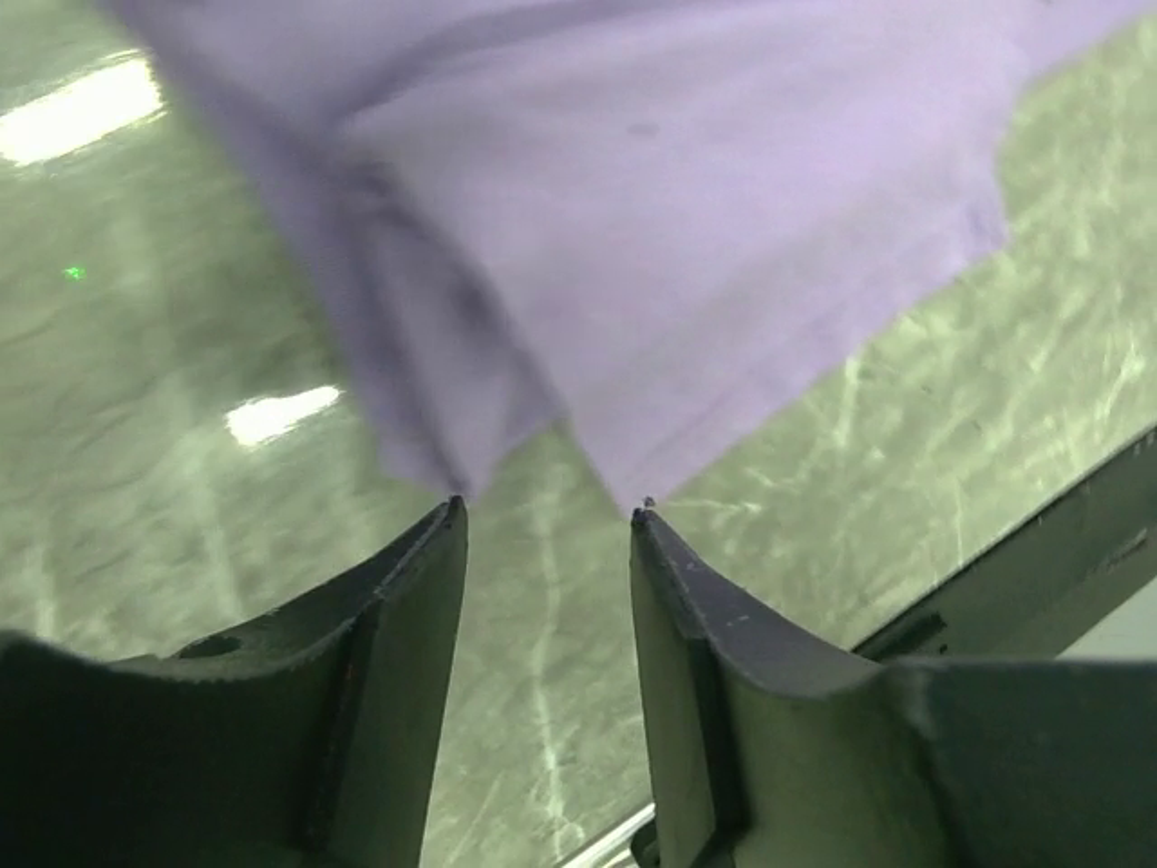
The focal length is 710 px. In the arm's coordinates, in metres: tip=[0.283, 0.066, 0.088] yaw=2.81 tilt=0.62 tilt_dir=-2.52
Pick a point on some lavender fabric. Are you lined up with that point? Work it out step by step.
Lavender fabric: pixel (624, 217)
Spot straight below the gripper: (457, 402)
Gap right in the picture ≈ 0.054 m
Gap up in the picture ≈ 0.054 m
Picture right, in the arm's axes = (cos(yaw), sin(yaw)) = (cos(2.81), sin(2.81)) = (-0.946, 0.326)
Picture up, in the arm's axes = (-sin(yaw), cos(yaw)) = (-0.326, -0.946)
Move = gap right × picture right + gap up × picture up = 0.054 × (-0.946, 0.326) + 0.054 × (-0.326, -0.946) = (-0.069, -0.033) m
Goal = tip + move = (0.283, 0.066) + (-0.069, -0.033) = (0.214, 0.033) m
Length of the move = √((-0.069)² + (-0.033)²) = 0.076 m
Lined up (within 0.02 m)? 0.076 ≥ 0.02, so no
